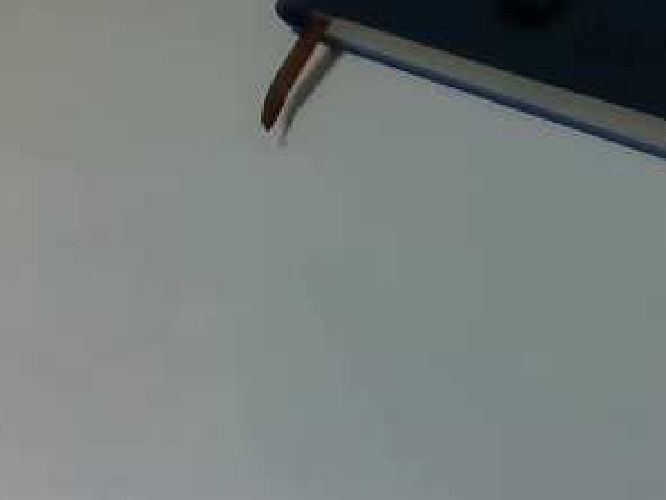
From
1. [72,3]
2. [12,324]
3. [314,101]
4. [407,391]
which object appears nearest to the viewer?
[407,391]

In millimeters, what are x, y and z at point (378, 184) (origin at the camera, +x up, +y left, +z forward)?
(21, -14, 422)

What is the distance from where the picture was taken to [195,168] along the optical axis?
17.18 inches

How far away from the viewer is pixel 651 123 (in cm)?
40.2

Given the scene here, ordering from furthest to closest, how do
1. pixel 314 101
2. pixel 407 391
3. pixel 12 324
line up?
pixel 314 101, pixel 12 324, pixel 407 391

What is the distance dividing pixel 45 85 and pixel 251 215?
9.1 cm

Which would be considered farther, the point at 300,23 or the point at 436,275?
the point at 300,23

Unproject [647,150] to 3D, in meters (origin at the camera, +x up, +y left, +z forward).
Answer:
(0.031, -0.096, 0.411)

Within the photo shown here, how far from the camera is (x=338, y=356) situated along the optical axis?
1.284 feet

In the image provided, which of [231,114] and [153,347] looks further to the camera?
[231,114]

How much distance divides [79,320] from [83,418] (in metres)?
0.033

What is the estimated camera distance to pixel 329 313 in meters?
0.399

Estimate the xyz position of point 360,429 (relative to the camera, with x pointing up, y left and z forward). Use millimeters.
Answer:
(-50, -8, 377)

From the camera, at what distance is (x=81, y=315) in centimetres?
41.2

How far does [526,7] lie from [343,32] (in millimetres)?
62

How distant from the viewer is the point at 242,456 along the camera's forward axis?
379 millimetres

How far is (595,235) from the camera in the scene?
0.400 meters

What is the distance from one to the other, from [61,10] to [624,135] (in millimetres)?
200

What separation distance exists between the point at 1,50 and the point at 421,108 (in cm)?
14.6

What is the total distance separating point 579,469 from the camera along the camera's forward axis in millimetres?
360

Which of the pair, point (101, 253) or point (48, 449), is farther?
point (101, 253)

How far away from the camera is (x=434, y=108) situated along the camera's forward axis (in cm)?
43.5

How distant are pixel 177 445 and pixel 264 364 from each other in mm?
33
